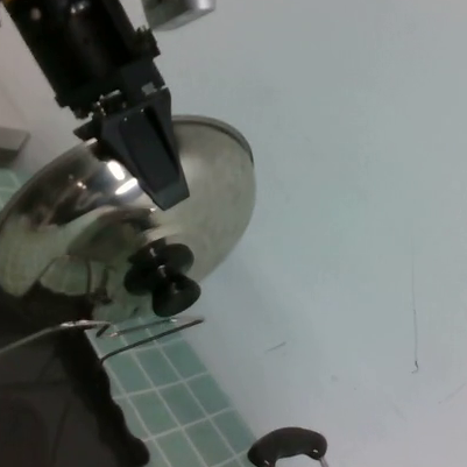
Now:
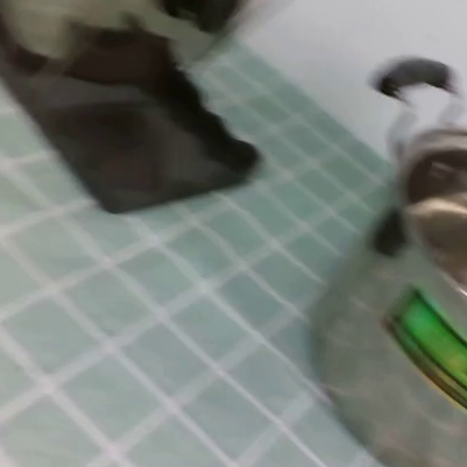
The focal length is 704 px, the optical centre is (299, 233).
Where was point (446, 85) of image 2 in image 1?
[319, 457]
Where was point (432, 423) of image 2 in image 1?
out of view
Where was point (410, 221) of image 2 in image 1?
out of view
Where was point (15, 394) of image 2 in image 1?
out of view
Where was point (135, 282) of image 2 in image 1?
out of view
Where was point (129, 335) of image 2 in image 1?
out of view
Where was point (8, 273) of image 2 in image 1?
out of view
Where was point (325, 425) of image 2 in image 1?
out of view
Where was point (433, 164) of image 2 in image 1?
out of view
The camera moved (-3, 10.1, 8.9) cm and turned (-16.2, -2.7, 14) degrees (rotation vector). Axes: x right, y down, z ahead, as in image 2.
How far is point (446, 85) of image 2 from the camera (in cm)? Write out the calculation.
In image 1: (319, 457)
Lens distortion: small
With the camera's turn undone = (319, 457) rotated by (16.2, 2.7, -14) degrees = (378, 238)
Parallax in y = 238 − 85 = 153 px
Pixels from centre = 238 − 233 = 5 px
Depth = (focal length × move down − pixels from centre × move ahead) ÷ parallax = (704 × 10.1 − 5 × 8.9) ÷ 153 = (7110.4 − 44.5) ÷ 153 = 7065.9 ÷ 153 = 46.2 cm
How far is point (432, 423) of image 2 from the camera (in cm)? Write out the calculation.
In image 1: out of view, so can't triangulate
Depth by eye ≈ 37.5 cm
